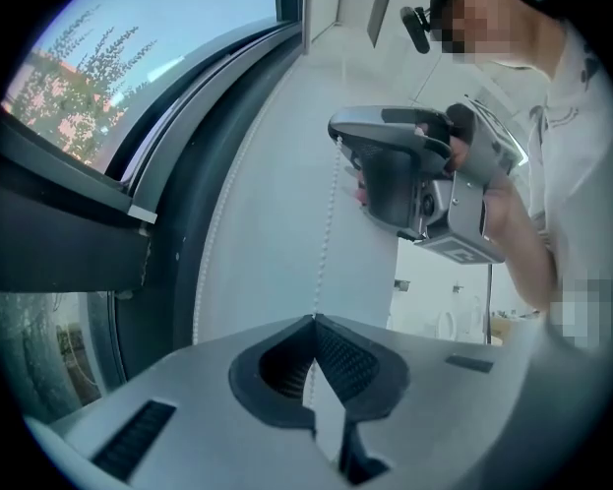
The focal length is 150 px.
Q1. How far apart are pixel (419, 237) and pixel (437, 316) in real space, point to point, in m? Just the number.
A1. 2.402

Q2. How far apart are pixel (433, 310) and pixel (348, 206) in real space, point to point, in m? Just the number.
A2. 2.356

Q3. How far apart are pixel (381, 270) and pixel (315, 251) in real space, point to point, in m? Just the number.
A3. 0.079

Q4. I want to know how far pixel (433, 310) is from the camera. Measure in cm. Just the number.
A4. 154.0

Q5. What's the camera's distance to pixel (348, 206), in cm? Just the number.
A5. 16.7

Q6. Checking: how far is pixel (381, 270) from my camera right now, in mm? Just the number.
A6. 157

